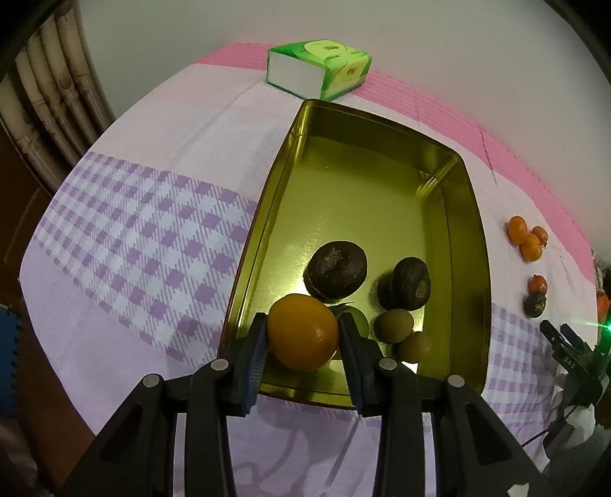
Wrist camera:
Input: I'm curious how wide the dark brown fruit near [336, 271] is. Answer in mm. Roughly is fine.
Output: It measures about 41 millimetres.
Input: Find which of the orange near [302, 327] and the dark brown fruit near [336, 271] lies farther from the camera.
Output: Probably the dark brown fruit.
